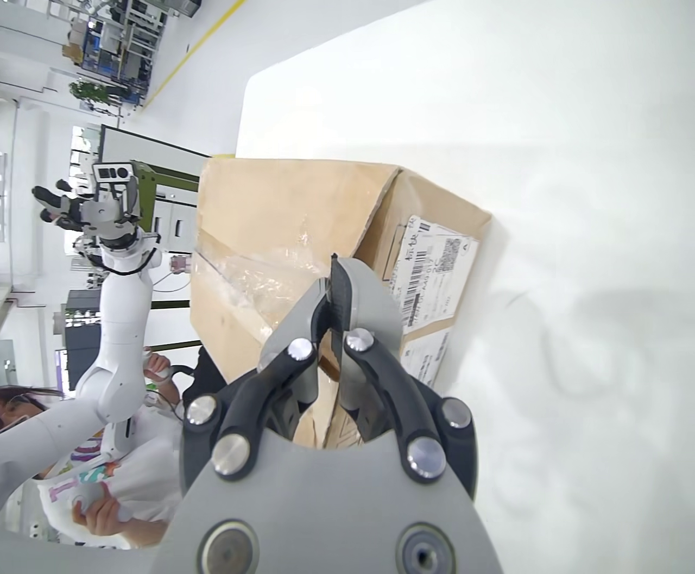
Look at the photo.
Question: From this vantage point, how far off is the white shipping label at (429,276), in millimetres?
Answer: 190 millimetres

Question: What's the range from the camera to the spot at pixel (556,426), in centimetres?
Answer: 20.0 centimetres

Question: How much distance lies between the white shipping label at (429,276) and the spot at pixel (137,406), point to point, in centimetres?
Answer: 68.4 centimetres

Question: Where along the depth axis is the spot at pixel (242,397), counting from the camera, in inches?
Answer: 2.6 inches

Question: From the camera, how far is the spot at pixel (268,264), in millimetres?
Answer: 187 millimetres

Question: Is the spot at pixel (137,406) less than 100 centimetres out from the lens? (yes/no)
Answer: Yes

